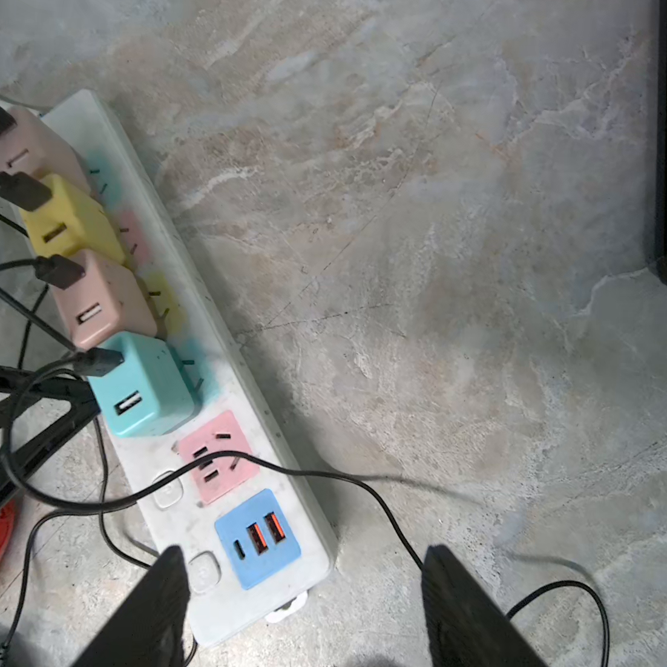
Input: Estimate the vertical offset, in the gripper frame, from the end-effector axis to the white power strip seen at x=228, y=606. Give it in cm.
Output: 11.0 down
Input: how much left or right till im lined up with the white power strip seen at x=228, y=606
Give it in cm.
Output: 3.4 left
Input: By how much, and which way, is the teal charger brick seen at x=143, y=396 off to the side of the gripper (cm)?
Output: 6.6 left
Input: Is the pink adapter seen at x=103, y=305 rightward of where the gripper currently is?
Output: Nope
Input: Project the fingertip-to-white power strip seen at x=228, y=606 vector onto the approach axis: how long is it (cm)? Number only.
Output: 6.0
